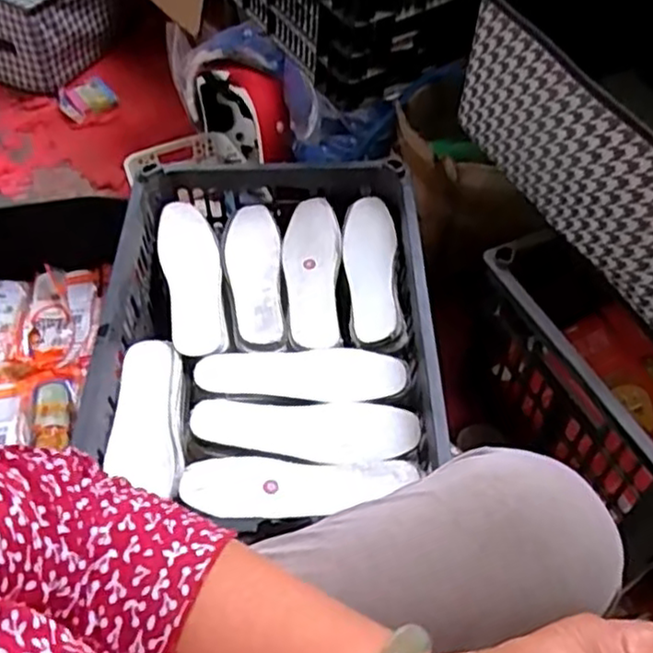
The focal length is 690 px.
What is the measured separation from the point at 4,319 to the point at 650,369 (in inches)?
35.99

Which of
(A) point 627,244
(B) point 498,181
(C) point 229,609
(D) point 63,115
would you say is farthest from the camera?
(D) point 63,115

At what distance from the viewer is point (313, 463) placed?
2.175 feet

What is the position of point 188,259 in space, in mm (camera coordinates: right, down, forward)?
(-181, -88, 898)

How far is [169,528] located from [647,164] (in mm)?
534

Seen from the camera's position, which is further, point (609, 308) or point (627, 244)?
point (609, 308)

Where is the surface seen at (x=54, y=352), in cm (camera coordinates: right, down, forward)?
(-39.1, 3.7, 98.5)

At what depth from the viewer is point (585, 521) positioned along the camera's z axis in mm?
393

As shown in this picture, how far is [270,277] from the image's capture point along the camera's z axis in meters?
0.82

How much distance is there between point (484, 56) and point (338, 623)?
2.208 feet

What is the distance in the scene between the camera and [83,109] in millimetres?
1443

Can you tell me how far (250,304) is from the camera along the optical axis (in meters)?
0.81

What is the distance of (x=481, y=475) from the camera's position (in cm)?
41.7

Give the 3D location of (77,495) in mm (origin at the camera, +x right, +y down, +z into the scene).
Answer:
(-114, 77, 311)

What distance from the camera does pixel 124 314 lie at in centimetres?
77.0

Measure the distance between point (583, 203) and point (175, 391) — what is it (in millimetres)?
472

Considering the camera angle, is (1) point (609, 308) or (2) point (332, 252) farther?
(1) point (609, 308)

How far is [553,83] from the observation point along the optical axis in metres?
0.70

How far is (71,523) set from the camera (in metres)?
0.30

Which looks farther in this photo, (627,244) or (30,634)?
(627,244)

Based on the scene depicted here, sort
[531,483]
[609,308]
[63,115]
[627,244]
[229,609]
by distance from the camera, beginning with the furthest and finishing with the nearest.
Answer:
[63,115]
[609,308]
[627,244]
[531,483]
[229,609]

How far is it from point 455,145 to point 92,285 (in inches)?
23.09

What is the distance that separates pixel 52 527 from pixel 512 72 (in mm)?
672
